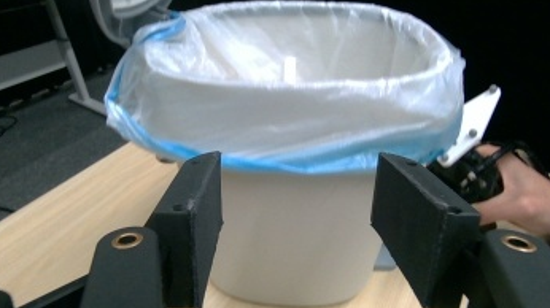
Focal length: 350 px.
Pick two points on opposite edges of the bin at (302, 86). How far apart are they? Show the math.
Actual size ≈ 29.1 cm
Edges: (278, 303), (287, 0)
Size in the image = √((287 − 278)² + (303 − 0)²) = 303 px
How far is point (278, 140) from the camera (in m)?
0.198
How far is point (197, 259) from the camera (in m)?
0.076
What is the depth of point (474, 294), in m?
0.069
